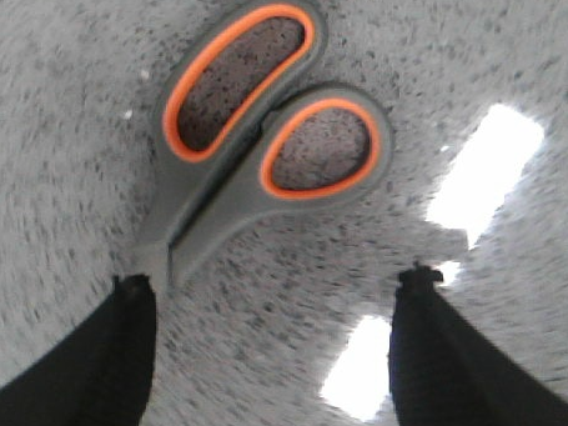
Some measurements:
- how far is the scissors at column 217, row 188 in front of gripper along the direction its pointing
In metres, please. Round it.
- roughly 0.10 metres
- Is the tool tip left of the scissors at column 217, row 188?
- no
